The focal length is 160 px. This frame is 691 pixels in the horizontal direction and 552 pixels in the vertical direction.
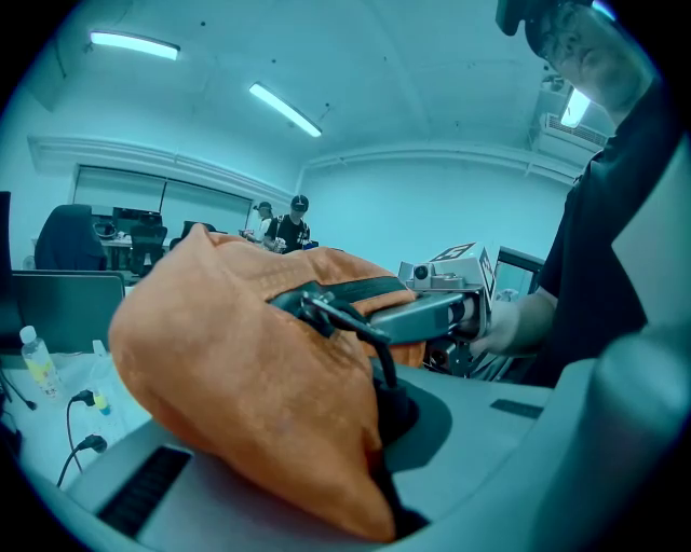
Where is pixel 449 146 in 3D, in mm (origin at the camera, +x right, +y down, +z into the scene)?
(1438, -1793, 1661)

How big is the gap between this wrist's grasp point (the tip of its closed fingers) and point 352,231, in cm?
253.7

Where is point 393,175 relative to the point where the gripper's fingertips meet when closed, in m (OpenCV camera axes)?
(0.732, -1.601, 2.106)

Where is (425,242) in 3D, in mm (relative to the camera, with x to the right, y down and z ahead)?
(1066, -446, 2004)

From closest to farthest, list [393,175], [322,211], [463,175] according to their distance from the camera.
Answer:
[463,175], [393,175], [322,211]

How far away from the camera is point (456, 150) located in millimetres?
1626

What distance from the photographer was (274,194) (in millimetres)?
2932

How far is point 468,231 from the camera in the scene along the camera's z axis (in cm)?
173.9

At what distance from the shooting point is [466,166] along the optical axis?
1.679 meters

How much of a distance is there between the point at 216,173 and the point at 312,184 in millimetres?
1767

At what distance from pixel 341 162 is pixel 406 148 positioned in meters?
1.174

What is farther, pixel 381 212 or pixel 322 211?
pixel 322 211

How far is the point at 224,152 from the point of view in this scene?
6.497 feet

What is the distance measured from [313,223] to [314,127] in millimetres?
1591

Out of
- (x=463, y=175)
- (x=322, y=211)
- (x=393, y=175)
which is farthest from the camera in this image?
(x=322, y=211)

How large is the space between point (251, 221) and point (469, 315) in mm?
3750

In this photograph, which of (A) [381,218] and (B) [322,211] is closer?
(A) [381,218]

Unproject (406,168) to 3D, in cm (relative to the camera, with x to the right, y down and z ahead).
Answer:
(92.2, -161.8, 211.5)

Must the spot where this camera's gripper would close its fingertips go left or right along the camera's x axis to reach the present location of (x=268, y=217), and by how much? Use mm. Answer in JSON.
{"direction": "left", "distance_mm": 1163}

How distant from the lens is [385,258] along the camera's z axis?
2253 mm

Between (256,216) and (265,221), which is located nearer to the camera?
(265,221)

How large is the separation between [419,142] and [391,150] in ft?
1.429

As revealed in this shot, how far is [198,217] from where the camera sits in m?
2.331

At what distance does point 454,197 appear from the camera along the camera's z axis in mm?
1808

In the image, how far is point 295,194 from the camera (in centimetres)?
307.0

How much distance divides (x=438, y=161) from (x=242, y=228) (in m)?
3.755
